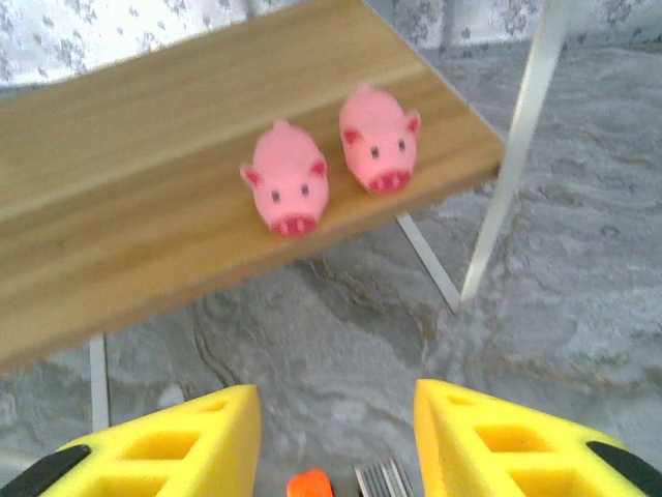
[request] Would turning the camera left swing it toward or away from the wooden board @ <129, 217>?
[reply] Toward
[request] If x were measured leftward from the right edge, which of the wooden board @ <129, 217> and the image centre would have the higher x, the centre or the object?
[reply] The object
